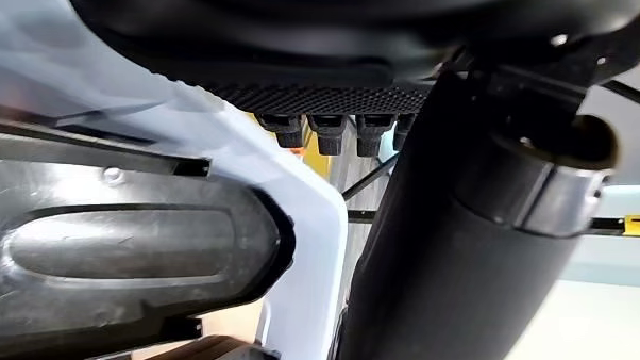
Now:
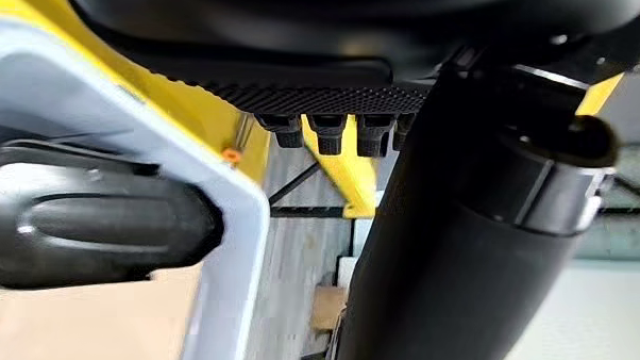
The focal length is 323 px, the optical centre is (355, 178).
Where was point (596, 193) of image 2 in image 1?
on the gripper
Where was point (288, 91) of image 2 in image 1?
on the gripper
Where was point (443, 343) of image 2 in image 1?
on the gripper
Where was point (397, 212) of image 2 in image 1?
on the gripper
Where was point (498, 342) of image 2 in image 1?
on the gripper
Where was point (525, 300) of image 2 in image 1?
on the gripper
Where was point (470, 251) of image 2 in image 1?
on the gripper
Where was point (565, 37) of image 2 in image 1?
on the gripper
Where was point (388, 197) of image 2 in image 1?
on the gripper
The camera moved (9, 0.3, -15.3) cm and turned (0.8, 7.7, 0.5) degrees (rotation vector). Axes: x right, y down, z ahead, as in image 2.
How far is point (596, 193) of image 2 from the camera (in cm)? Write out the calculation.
Match in image 1: it moves with the camera, so can't triangulate
Estimated depth ≈ 5.2 cm
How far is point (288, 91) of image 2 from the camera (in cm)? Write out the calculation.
Match in image 1: it moves with the camera, so can't triangulate
Estimated depth ≈ 7.8 cm
